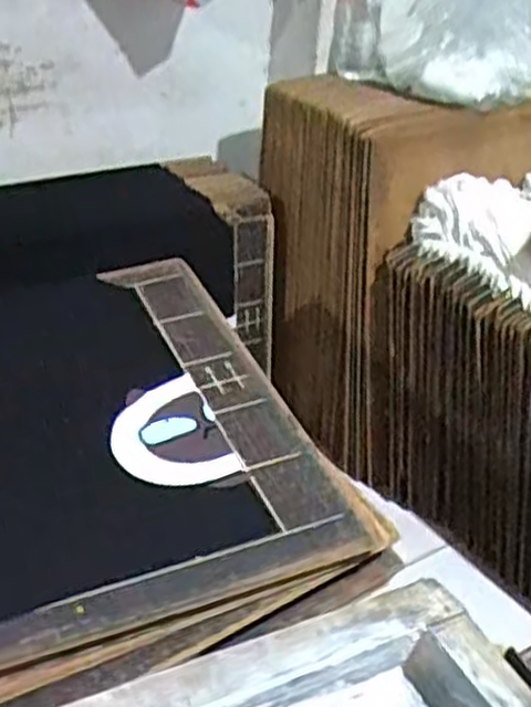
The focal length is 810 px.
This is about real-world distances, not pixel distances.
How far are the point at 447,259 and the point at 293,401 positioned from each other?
1.889 feet

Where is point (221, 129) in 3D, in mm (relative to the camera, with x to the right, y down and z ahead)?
(-122, -619, 2233)

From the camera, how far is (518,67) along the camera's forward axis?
1.72 meters

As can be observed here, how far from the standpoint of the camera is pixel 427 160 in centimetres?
167.6

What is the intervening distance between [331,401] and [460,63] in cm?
80.1

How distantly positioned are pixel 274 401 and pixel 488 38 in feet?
3.35

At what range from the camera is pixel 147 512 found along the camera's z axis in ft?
3.00

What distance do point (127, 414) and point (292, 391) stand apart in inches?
41.84

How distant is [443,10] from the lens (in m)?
1.66

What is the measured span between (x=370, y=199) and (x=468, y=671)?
1215mm

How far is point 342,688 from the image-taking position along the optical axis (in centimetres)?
56.5

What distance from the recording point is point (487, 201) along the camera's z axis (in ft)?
5.55

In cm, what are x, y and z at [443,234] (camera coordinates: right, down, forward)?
(35.7, -24.0, 165.5)

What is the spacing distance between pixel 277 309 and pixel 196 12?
687 mm

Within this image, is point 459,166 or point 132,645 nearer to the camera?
point 132,645

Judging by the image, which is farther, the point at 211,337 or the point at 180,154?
the point at 180,154

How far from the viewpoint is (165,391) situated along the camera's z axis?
103.0 centimetres

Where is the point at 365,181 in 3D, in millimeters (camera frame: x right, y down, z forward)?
(201, -348, 1651)

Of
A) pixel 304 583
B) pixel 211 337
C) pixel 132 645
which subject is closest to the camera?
pixel 132 645

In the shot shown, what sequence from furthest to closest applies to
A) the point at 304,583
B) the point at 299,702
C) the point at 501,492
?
the point at 501,492, the point at 304,583, the point at 299,702

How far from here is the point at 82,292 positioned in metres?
1.21

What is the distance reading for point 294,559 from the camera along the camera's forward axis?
0.85 m

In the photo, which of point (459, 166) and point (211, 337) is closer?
point (211, 337)
